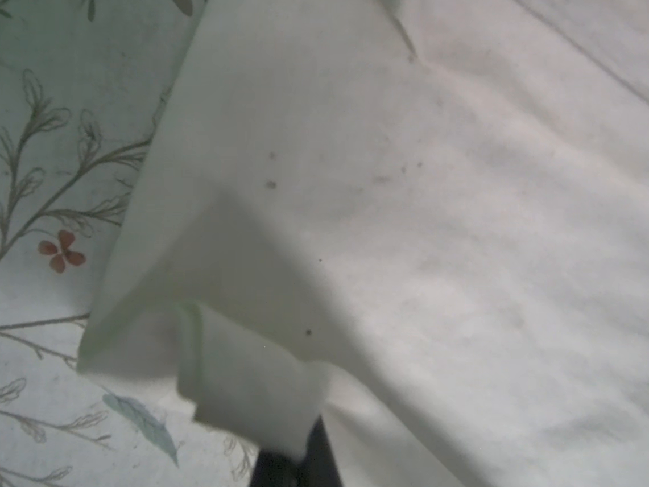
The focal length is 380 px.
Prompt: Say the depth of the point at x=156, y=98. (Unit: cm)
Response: about 10.4 cm

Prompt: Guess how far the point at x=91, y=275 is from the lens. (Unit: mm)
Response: about 114 mm

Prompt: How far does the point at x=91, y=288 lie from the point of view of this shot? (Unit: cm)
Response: about 11.5 cm

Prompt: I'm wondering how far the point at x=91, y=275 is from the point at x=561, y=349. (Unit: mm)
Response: about 168 mm

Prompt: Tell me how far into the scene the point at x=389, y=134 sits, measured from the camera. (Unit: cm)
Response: about 12.1 cm

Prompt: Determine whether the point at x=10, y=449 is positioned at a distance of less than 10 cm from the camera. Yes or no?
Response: no

